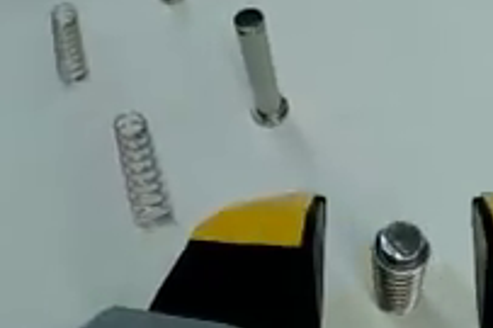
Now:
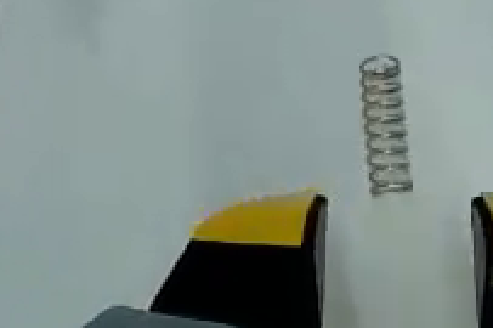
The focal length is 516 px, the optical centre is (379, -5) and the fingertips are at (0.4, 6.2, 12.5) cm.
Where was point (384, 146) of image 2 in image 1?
[141, 192]
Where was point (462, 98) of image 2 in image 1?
[205, 139]
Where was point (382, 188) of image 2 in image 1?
[148, 224]
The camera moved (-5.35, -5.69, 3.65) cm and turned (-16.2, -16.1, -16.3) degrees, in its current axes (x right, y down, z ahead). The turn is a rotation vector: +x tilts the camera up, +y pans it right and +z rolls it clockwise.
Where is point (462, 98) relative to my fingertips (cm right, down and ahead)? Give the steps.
In image 1: (205, 139)
Lens distortion: significant, but it mostly cancels in the depth
Without the rotation = (205, 139) rotated by (16.2, 16.1, 16.3) degrees = (347, -43)
Parallax in y = -43 − 98 = -141 px
Pixels from centre = -43 − (-5) = -38 px
Depth = (focal length × move down − pixels from centre × move ahead) / parallax = (516 × (-5.69) − (-38) × 3.65) / (-141) = (-2936.04 − (-138.7)) / (-141) = -2797.34 / (-141) = 19.8 cm
Right of the camera ≈ 3.3 cm
Down from the camera ≈ 4.1 cm
Offset = (right, down, depth) − fingertips = (3.3, 4.1, 19.8) − (0.4, 6.2, 12.5) = (2.9, -2.1, 7.3) cm
Would closing now pinch that exact spot? no
